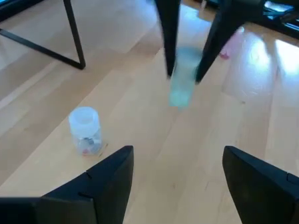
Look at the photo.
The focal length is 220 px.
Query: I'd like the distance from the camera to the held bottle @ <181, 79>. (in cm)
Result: 20.6
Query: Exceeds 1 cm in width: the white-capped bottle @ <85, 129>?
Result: yep
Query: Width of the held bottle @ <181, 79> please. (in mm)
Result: 23
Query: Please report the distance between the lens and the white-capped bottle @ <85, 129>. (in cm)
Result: 23.5
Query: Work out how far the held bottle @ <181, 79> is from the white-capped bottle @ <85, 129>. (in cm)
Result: 11.7
